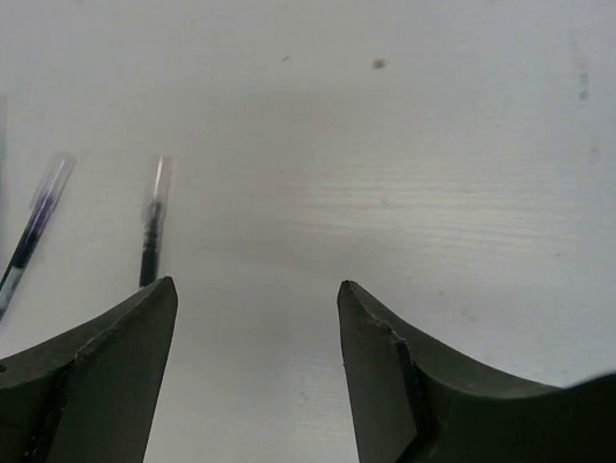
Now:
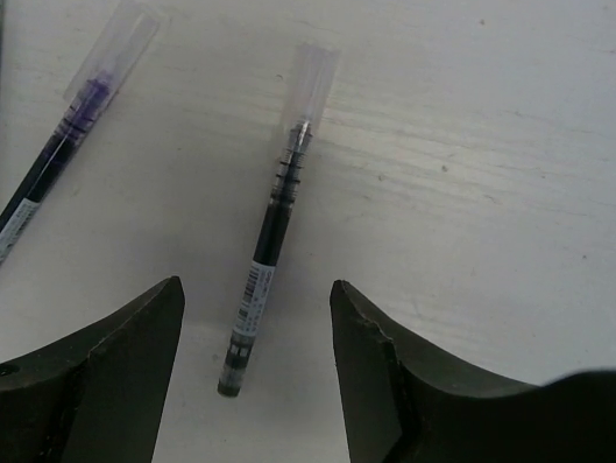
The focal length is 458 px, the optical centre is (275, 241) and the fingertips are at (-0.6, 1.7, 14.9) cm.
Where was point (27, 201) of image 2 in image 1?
[14, 268]
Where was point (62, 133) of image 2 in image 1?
[28, 228]
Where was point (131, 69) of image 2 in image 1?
[62, 187]
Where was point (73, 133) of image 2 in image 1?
[35, 227]
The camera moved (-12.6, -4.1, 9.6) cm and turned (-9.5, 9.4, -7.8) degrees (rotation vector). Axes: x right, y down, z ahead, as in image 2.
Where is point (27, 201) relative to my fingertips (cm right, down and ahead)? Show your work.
Same point in image 1: (14, 268)
Lens distortion: small
Without the rotation = (14, 268) rotated by (9.5, -9.4, 7.8) degrees = (-97, 144)
Disparity in x = -97 - 27 = -124 px
Pixels from centre = -97 - 275 = -372 px
Depth = (focal length * move right - pixels from centre * move ahead) / disparity = (458 * (-12.6) - (-372) * 9.6) / (-124) = (-5770.8 - (-3571.2)) / (-124) = -2199.6 / (-124) = 17.7 cm
Right of the camera = (x - centre x) * depth / focal length = (27 - 275) * 17.7 / 458 = -9.6 cm
Down from the camera = (y - centre y) * depth / focal length = (201 - 241) * 17.7 / 458 = -1.5 cm
Offset = (right, down, depth) - fingertips = (-9.6, -1.5, 17.7) - (-0.6, 1.7, 14.9) = (-9.0, -3.2, 2.8) cm
Would the fingertips close on that exact spot? no
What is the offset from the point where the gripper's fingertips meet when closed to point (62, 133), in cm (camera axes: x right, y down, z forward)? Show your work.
Same point in image 1: (28, 228)
Lens distortion: small
Without the rotation = (28, 228) rotated by (9.5, -9.4, 7.8) degrees = (-78, 101)
Disparity in x = -78 - 62 = -140 px
Pixels from centre = -78 - 275 = -353 px
Depth = (focal length * move right - pixels from centre * move ahead) / disparity = (458 * (-12.6) - (-353) * 9.6) / (-140) = (-5770.8 - (-3388.8)) / (-140) = -2382 / (-140) = 17.0 cm
Right of the camera = (x - centre x) * depth / focal length = (62 - 275) * 17.0 / 458 = -7.9 cm
Down from the camera = (y - centre y) * depth / focal length = (133 - 241) * 17.0 / 458 = -4.0 cm
Offset = (right, down, depth) - fingertips = (-7.9, -4.0, 17.0) - (-0.6, 1.7, 14.9) = (-7.3, -5.7, 2.1) cm
Would the fingertips close on that exact spot? no
